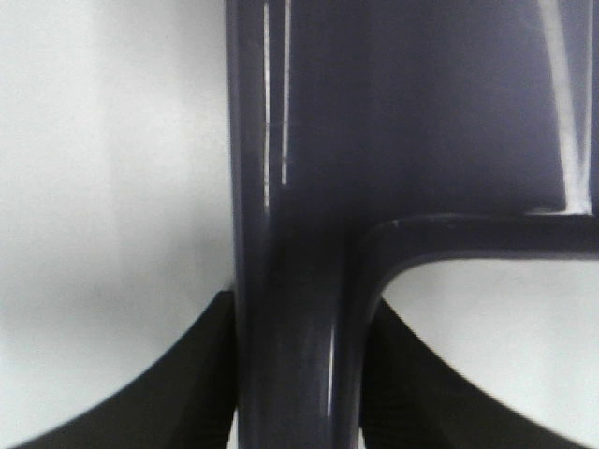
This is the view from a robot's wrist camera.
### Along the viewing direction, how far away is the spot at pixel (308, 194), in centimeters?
About 11.9 cm.

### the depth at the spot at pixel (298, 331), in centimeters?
About 12.7 cm.

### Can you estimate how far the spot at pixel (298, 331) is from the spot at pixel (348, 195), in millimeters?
About 40 mm.

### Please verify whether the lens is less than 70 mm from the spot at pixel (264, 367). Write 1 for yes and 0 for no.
0

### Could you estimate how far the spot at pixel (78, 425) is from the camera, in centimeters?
About 6.3 cm.

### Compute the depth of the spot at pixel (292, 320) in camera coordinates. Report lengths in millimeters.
About 127 mm.

